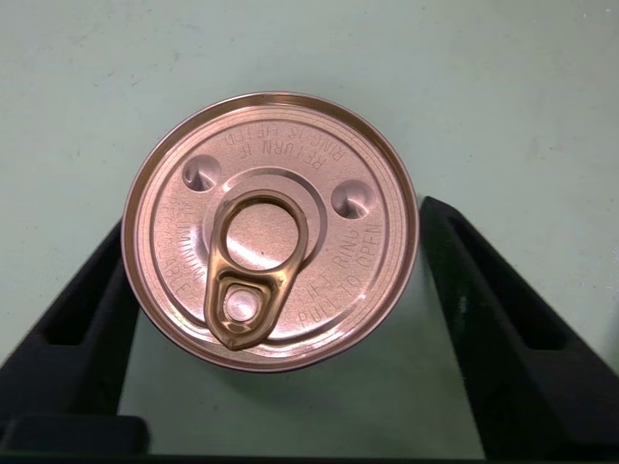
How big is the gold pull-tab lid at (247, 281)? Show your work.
Actual size ≈ 3.2 cm
Opposite edges: (231, 349), (271, 190)
Size in pixels = √((271 − 231)² + (349 − 190)²) = 164 px
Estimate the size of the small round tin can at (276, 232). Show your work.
Actual size ≈ 6.1 cm
Opposite edges: (122, 232), (418, 232)
Size in pixels = 418 − 122 = 296 px
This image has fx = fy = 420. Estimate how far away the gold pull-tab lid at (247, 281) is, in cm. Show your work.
Depth = focal length × actual size ÷ size in pixels = 420 × 3.2 ÷ 164 = 8.2 cm
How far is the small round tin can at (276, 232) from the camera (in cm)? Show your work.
Depth = focal length × actual size ÷ size in pixels = 420 × 6.1 ÷ 296 = 8.7 cm
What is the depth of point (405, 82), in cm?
12.8
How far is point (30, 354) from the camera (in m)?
0.070
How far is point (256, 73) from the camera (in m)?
0.137
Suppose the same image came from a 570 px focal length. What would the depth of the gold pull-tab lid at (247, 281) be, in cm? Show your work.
Depth = focal length × actual size ÷ size in pixels = 570 × 3.2 ÷ 164 = 11.1 cm
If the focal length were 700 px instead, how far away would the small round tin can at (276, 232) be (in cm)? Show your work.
Depth = focal length × actual size ÷ size in pixels = 700 × 6.1 ÷ 296 = 14.4 cm
